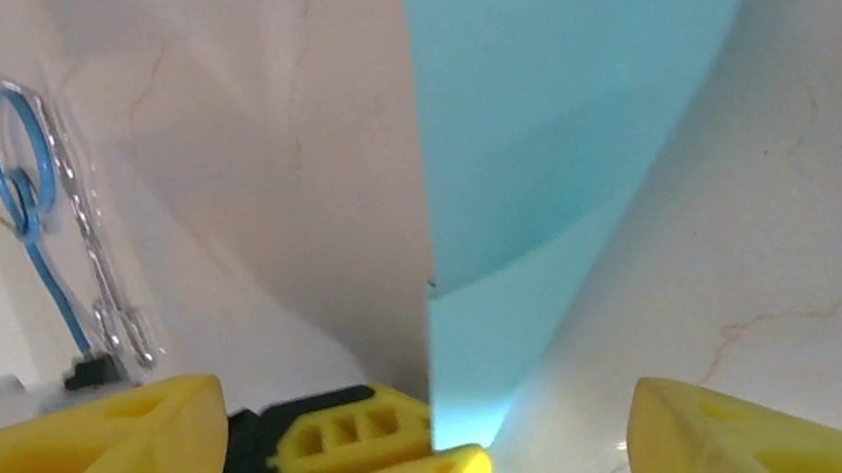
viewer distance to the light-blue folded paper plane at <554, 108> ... 16.5cm
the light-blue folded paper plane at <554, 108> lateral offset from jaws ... 3.2cm to the right
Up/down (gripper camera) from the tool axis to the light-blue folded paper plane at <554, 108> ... up
